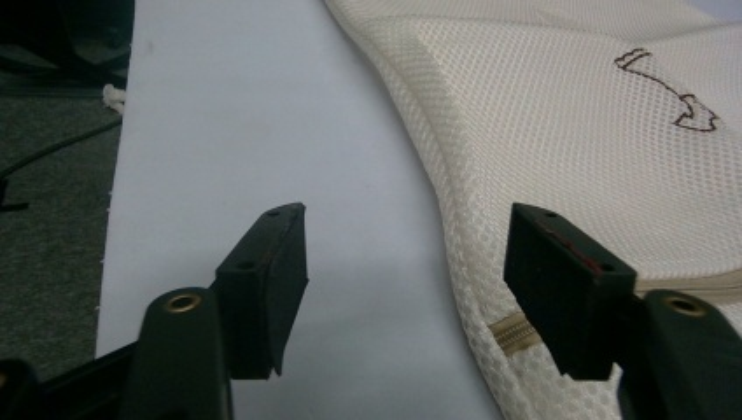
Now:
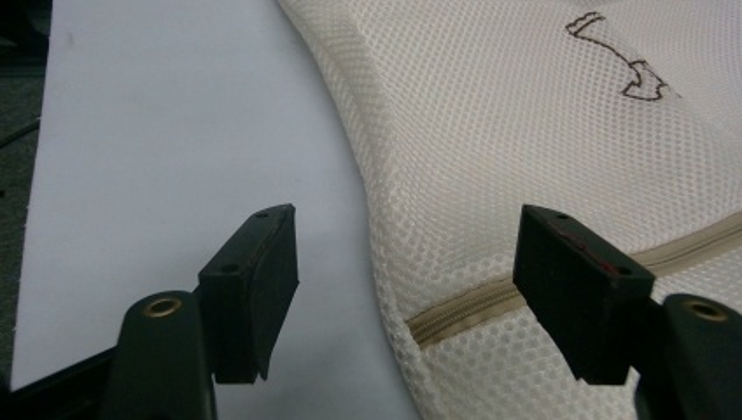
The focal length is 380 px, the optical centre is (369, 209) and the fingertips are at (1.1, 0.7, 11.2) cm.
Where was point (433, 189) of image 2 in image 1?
[503, 201]
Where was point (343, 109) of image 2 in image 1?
[411, 121]
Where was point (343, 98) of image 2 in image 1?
[411, 111]
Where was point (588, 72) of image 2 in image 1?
[639, 103]
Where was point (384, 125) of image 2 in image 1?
[458, 134]
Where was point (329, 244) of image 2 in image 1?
[402, 246]
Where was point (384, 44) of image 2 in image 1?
[448, 64]
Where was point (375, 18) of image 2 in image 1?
[439, 40]
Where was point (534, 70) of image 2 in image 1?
[588, 98]
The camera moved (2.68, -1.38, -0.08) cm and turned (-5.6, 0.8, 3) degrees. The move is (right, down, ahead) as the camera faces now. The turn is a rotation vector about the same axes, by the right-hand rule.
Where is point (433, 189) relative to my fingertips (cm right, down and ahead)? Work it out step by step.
Match in image 1: (503, 201)
Lens distortion: small
Corrected for the turn = (503, 201) rotated by (5.6, -0.8, -3) degrees = (496, 157)
Disparity in x = 496 - 433 = 63 px
Pixels from centre = 496 - 369 = 127 px
Depth = (focal length * move right - pixels from centre * move ahead) / disparity = (380 * 2.68 - 127 * (-0.08)) / 63 = (1018.4 - (-10.16)) / 63 = 1028.56 / 63 = 16.3 cm
Right of the camera = (x - centre x) * depth / focal length = (433 - 369) * 16.3 / 380 = 2.7 cm
Down from the camera = (y - centre y) * depth / focal length = (189 - 209) * 16.3 / 380 = -0.9 cm
Offset = (right, down, depth) - fingertips = (2.7, -0.9, 16.3) - (1.1, 0.7, 11.2) = (1.6, -1.6, 5.1) cm
Between the fingers? no
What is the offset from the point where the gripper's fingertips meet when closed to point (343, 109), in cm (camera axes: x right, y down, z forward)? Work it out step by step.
Match in image 1: (411, 121)
Lens distortion: small
Corrected for the turn = (411, 121) rotated by (5.6, -0.8, -3) degrees = (401, 79)
Disparity in x = 401 - 343 = 58 px
Pixels from centre = 401 - 369 = 32 px
Depth = (focal length * move right - pixels from centre * move ahead) / disparity = (380 * 2.68 - 32 * (-0.08)) / 58 = (1018.4 - (-2.56)) / 58 = 1020.96 / 58 = 17.6 cm
Right of the camera = (x - centre x) * depth / focal length = (343 - 369) * 17.6 / 380 = -1.2 cm
Down from the camera = (y - centre y) * depth / focal length = (109 - 209) * 17.6 / 380 = -4.6 cm
Offset = (right, down, depth) - fingertips = (-1.2, -4.6, 17.6) - (1.1, 0.7, 11.2) = (-2.3, -5.3, 6.4) cm
Between the fingers? no
